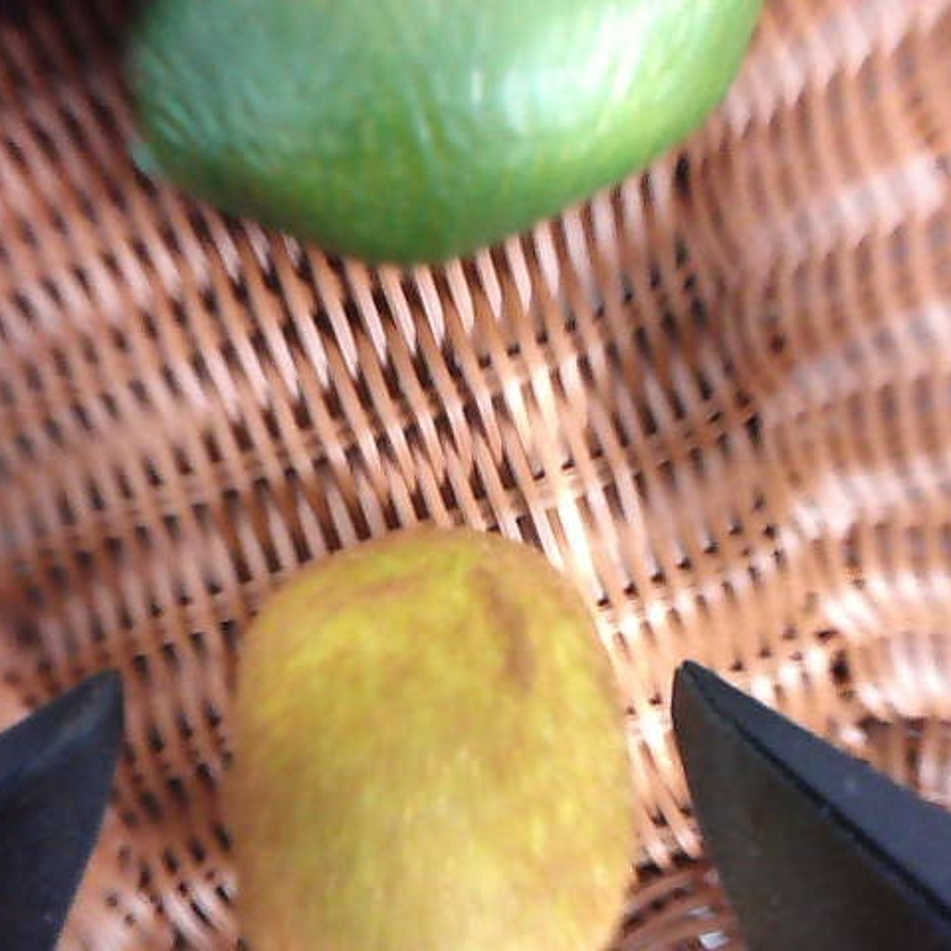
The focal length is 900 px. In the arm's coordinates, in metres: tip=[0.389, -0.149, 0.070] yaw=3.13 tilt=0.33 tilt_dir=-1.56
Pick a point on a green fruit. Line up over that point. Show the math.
Green fruit: at (436, 109)
Spot straight below the gripper: (408, 692)
Error right in the image: about 0.003 m
Error up in the image: about 0.072 m
Image right, in the arm's axes = (cos(yaw), sin(yaw)) = (cos(3.13), sin(3.13)) = (-1.000, 0.012)
Image up, in the arm's axes = (-sin(yaw), cos(yaw)) = (-0.012, -1.000)
Move = error right * image right + error up * image up = 0.003 * (-1.000, 0.012) + 0.072 * (-0.012, -1.000) = (-0.004, -0.072) m
Goal = tip + move = (0.389, -0.149) + (-0.004, -0.072) = (0.385, -0.221) m
Distance to move = sqrt((-0.004)^2 + (-0.072)^2) = 0.072 m
Lined up already (within 0.02 m)? 0.072 >= 0.02, so no
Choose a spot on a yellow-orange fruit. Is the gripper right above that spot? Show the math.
Yellow-orange fruit: at (426, 743)
Spot straight below the gripper: (408, 692)
Error right in the image: about 0.002 m
Error up in the image: about -0.002 m
Image right, in the arm's axes = (cos(yaw), sin(yaw)) = (cos(3.13), sin(3.13)) = (-1.000, 0.012)
Image up, in the arm's axes = (-sin(yaw), cos(yaw)) = (-0.012, -1.000)
Move = error right * image right + error up * image up = 0.002 * (-1.000, 0.012) + (-0.002) * (-0.012, -1.000) = (-0.002, 0.002) m
Goal = tip + move = (0.389, -0.149) + (-0.002, 0.002) = (0.387, -0.147) m
Distance to move = sqrt((-0.002)^2 + 0.002^2) = 0.003 m
Lined up (within 0.02 m)? 0.003 < 0.02, so yes
